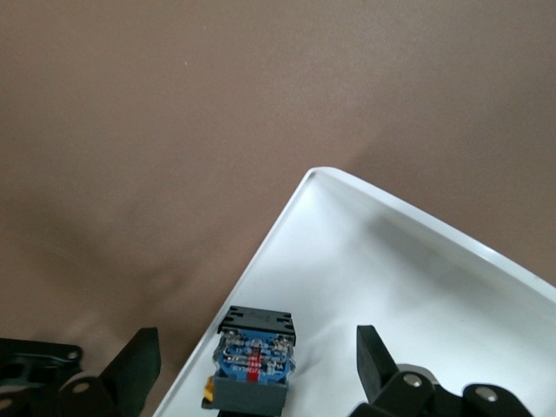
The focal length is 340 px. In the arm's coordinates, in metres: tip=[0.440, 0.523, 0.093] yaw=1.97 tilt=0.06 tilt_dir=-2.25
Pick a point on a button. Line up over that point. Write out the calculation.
Button: at (252, 360)
Where the gripper would land: (268, 283)
Offset right in the picture ≈ -0.004 m
Offset up in the picture ≈ -0.019 m
Picture right, in the arm's axes = (cos(yaw), sin(yaw)) = (cos(1.97), sin(1.97)) = (-0.389, 0.921)
Picture up, in the arm's axes = (-sin(yaw), cos(yaw)) = (-0.921, -0.389)
Move = offset right × picture right + offset up × picture up = -0.004 × (-0.389, 0.921) + (-0.019) × (-0.921, -0.389) = (0.019, 0.004) m
Target = tip + move = (0.440, 0.523) + (0.019, 0.004) = (0.459, 0.527) m
Length of the move = √(0.019² + 0.004²) = 0.019 m
Already lined up (within 0.02 m)? 0.019 < 0.02, so yes
